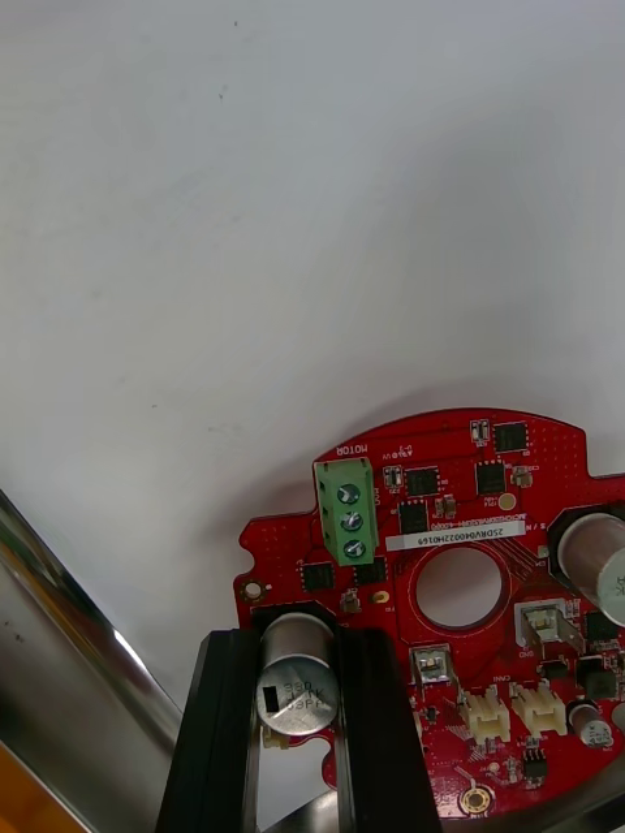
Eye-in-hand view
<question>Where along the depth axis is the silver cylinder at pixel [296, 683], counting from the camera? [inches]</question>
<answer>The distance between the lens and the silver cylinder at pixel [296, 683] is 3.7 in.</answer>
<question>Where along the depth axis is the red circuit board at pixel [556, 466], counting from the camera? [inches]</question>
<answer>The distance between the lens and the red circuit board at pixel [556, 466] is 4.2 in.</answer>
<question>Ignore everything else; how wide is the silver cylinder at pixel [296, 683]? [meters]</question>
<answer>Width-wise, the silver cylinder at pixel [296, 683] comes in at 0.014 m.</answer>
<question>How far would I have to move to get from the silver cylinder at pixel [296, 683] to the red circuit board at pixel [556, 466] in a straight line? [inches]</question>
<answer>From the silver cylinder at pixel [296, 683] to the red circuit board at pixel [556, 466] it is 2.7 in.</answer>
